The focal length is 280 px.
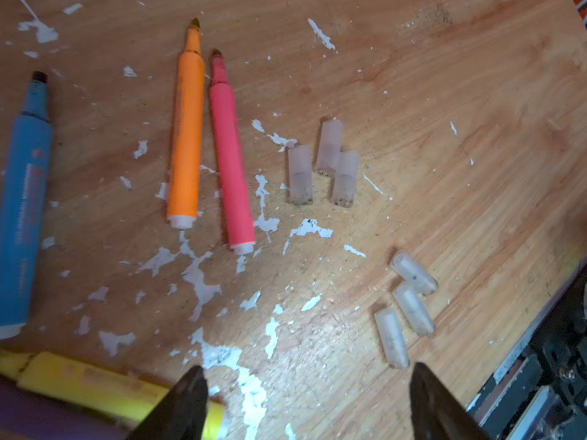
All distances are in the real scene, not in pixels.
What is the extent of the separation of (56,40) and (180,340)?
0.567 ft

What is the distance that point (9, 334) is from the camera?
13.6cm

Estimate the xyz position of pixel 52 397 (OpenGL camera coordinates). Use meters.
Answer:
(-0.114, -0.078, -0.139)

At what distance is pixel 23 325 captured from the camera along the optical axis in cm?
14.5

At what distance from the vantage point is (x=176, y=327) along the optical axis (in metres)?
0.165

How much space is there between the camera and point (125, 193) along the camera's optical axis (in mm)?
165

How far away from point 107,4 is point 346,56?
0.534 ft

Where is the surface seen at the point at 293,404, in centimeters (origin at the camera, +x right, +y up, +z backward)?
(0.1, -10.9, -17.9)

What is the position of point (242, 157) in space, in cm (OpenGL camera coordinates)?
(-3.2, 3.8, -18.2)

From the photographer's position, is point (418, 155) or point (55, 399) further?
point (418, 155)

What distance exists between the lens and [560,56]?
321mm

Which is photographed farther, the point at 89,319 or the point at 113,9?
the point at 113,9

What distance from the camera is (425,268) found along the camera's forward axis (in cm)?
22.3

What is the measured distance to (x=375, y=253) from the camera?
8.30 inches

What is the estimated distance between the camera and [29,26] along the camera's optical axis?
16.0 cm

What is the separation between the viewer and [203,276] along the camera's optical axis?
6.79 inches

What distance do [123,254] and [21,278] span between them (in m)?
0.041

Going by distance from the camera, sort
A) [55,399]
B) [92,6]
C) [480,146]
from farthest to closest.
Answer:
[480,146] → [92,6] → [55,399]

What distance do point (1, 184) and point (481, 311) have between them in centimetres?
33.3

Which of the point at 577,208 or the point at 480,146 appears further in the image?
the point at 577,208

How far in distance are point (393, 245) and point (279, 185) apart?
0.321 feet

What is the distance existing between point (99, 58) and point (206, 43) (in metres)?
0.064

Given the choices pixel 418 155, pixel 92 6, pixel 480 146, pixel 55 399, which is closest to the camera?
pixel 55 399
